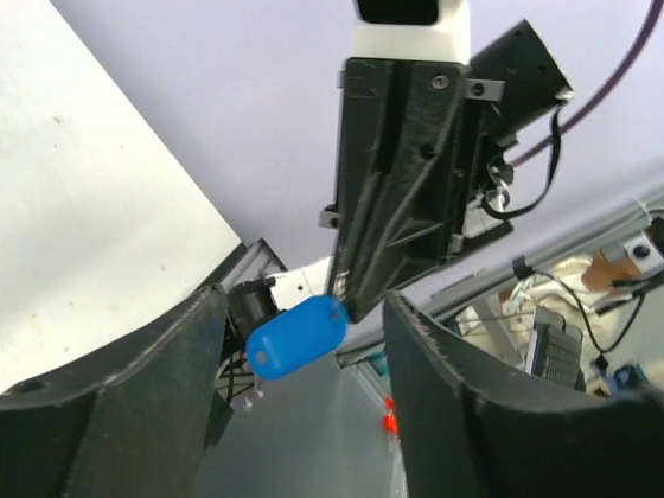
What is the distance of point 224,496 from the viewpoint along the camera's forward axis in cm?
57.5

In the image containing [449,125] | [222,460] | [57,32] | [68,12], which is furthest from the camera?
[68,12]

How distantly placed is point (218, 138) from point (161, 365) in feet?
2.686

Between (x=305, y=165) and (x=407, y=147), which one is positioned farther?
(x=305, y=165)

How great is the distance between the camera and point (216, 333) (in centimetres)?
14.1

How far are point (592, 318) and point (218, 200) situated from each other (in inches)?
26.57

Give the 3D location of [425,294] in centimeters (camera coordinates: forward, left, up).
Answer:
(89.7, -17.7, -8.7)

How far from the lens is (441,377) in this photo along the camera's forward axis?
3.15 inches

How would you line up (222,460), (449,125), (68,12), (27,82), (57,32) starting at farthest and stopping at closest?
(68,12) → (57,32) → (27,82) → (222,460) → (449,125)

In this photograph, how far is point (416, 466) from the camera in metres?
0.097

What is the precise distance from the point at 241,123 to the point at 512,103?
0.638 m

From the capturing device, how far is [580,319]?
0.848 meters

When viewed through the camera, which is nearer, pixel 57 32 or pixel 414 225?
pixel 414 225

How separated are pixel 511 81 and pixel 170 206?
0.615 m

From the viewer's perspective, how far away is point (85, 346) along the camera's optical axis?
51.9 centimetres

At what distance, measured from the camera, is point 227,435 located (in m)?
0.624

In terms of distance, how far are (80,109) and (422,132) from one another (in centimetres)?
67.8

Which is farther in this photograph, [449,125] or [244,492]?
[244,492]

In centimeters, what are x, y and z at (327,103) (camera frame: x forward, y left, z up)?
(79.5, 0.7, 24.9)

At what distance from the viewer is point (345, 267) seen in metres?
0.190

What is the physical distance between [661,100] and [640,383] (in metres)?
2.617

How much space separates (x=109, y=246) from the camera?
620mm

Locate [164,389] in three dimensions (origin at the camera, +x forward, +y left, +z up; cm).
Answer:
(9.4, 3.4, -2.9)
